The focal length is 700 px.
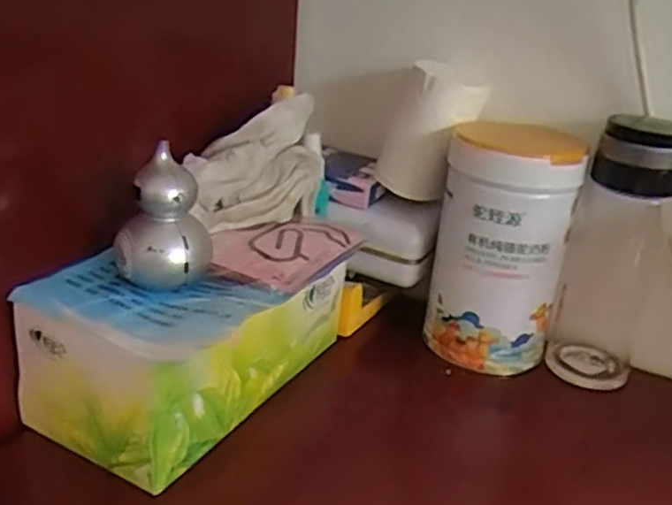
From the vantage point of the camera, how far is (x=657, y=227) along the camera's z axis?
55.9 centimetres

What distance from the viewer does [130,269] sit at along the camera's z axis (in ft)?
1.500

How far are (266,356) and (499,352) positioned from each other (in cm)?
21.2

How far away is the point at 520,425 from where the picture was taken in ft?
2.079

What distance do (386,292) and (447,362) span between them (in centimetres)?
11.6

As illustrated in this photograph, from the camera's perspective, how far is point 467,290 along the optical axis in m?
0.591

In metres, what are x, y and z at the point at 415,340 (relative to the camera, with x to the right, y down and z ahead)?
(0.076, 0.084, 0.671)

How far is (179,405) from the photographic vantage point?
1.372 ft

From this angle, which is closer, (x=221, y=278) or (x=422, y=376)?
(x=221, y=278)

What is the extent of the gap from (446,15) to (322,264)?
55.5 cm

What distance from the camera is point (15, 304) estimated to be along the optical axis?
429 mm

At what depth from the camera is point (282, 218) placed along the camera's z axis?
57.1 centimetres

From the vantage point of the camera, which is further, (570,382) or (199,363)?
(570,382)

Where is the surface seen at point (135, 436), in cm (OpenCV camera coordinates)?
(-12.0, 11.0, 41.6)

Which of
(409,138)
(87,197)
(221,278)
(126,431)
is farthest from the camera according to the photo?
(409,138)

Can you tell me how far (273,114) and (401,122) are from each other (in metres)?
0.117

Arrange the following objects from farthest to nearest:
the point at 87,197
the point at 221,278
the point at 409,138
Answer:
the point at 409,138
the point at 87,197
the point at 221,278

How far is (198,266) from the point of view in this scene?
47.0cm

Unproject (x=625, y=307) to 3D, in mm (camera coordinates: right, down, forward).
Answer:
(247, 47, 596)

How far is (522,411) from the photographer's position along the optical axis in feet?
2.084

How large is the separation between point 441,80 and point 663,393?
13.15 inches

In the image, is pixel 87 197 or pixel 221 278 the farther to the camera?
pixel 87 197

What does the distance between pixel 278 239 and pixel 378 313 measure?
19.2 cm
